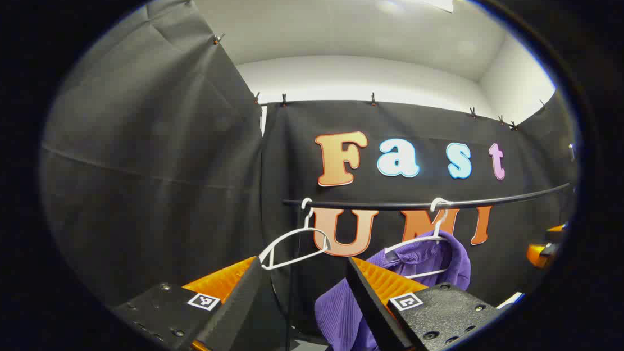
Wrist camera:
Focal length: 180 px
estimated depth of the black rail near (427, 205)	12.6 inches
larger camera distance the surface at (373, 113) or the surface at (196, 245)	the surface at (373, 113)
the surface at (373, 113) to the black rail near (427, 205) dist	34.3 inches
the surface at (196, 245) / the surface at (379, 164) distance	35.6 inches
